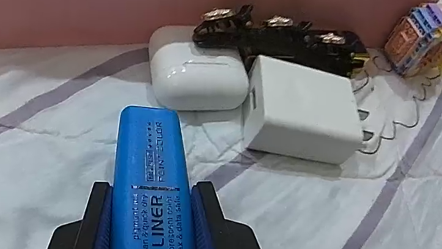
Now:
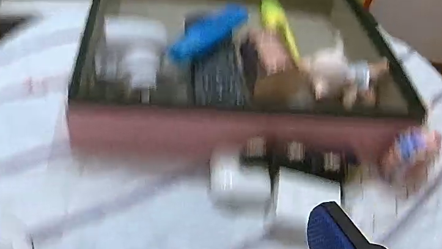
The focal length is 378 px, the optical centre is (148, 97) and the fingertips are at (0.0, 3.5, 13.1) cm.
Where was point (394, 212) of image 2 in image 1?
[415, 115]
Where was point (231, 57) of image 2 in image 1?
out of view
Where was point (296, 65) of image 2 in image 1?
out of view
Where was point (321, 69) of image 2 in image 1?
out of view
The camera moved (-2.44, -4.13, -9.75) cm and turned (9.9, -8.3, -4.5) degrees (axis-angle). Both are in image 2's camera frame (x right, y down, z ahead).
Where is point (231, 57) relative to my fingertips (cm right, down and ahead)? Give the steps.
In image 1: out of view, so can't triangulate
Depth by eye ≈ 33.1 cm
Right of the camera ≈ 7.4 cm
Down from the camera ≈ -3.6 cm
From the fingertips = (right, down, depth) - fingertips = (7.4, -3.6, 33.1) - (0.0, 3.5, 13.1) = (7.4, -7.1, 20.0) cm
Between the fingers? no
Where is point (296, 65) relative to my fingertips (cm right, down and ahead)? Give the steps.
In image 1: out of view, so can't triangulate
Depth by eye ≈ 29.3 cm
Right of the camera ≈ 12.2 cm
Down from the camera ≈ -2.6 cm
From the fingertips = (right, down, depth) - fingertips = (12.2, -2.6, 29.3) - (0.0, 3.5, 13.1) = (12.2, -6.1, 16.2) cm
Between the fingers? no
